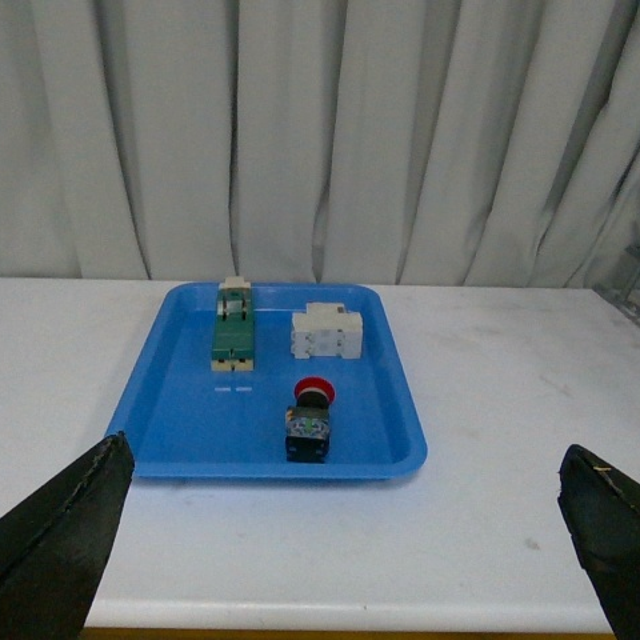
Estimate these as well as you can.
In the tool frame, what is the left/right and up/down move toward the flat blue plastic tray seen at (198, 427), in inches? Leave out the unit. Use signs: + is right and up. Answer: [-3.6, -10.0]
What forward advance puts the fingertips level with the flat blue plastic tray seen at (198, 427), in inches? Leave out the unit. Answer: 11.9
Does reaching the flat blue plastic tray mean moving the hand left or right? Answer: left
